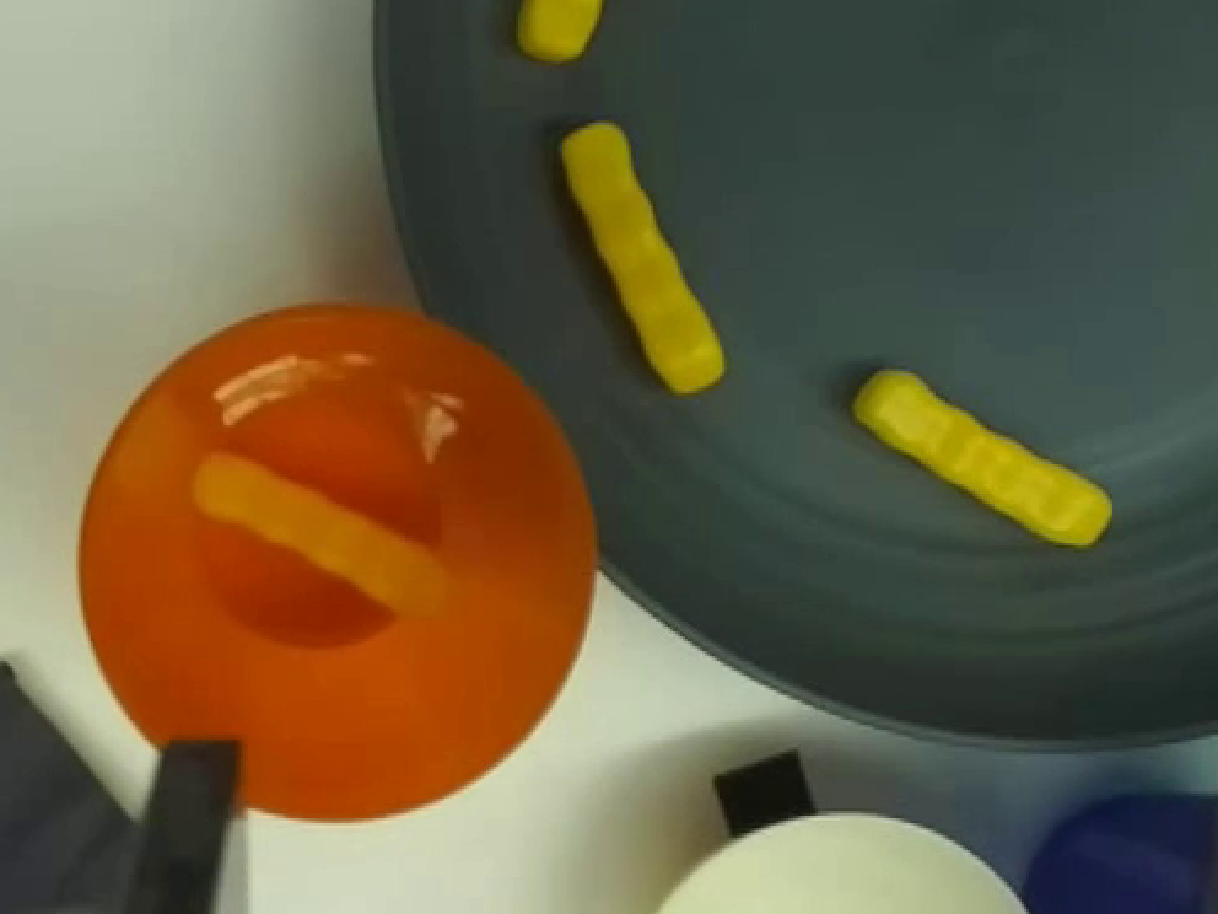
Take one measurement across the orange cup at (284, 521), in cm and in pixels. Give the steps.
Physical span ≈ 7.5 cm
Edge pixels: (126, 416), (551, 700)
Apparent span = √((551 − 126)² + (700 − 416)²) = 511 px
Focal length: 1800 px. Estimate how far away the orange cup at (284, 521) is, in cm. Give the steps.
Distance = focal length × physical span / apparent span = 1800 × 7.5 / 511 = 26.4 cm
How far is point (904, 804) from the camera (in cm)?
36.8
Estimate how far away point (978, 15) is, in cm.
34.3
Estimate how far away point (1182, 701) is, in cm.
33.7
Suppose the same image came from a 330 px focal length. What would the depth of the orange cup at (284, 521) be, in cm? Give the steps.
Distance = focal length × physical span / apparent span = 330 × 7.5 / 511 = 4.8 cm
